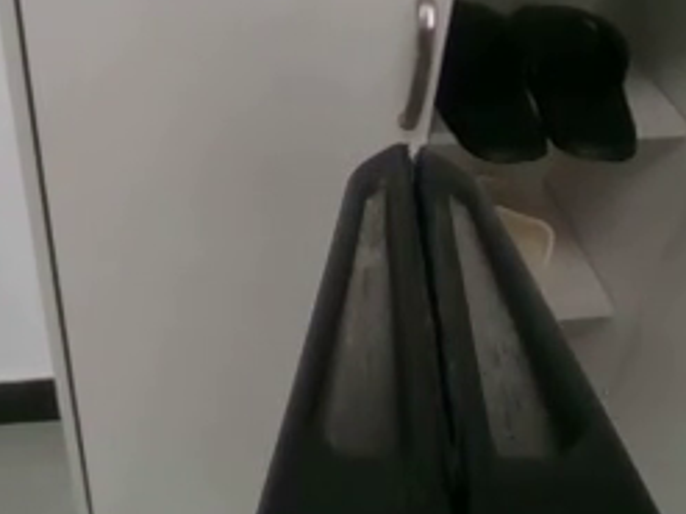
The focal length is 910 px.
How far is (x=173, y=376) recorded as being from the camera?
76.5cm

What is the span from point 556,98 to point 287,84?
29.0 centimetres

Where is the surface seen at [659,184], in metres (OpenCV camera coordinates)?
(0.292, -0.068, 0.846)

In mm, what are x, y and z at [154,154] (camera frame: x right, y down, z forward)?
(-126, -69, 606)

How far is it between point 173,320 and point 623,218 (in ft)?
1.52

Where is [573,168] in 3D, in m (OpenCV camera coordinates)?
(0.256, -0.100, 1.022)

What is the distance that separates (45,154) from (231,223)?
0.14 m

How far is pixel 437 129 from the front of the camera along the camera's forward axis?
2.449ft

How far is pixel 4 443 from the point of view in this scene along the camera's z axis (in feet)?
3.91

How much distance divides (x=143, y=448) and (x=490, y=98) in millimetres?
431

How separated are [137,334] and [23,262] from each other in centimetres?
38.1

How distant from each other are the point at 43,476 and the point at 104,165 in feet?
2.28

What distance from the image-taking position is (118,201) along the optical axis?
0.63 meters

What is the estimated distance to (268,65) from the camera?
57.9cm

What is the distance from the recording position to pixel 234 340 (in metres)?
0.75

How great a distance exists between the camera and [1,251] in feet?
3.38

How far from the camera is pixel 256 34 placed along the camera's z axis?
56.2 centimetres

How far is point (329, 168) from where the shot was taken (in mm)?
644
